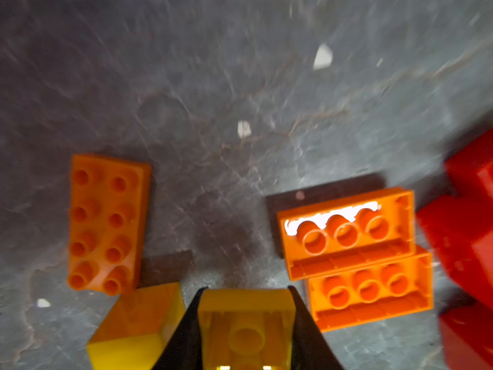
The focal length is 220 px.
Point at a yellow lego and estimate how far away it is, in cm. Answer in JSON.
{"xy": [247, 319], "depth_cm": 7.2}
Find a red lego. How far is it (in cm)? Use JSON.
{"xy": [483, 342], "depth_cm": 11.2}
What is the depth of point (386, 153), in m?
0.11
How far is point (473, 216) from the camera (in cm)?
9.9
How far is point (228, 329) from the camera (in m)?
0.07
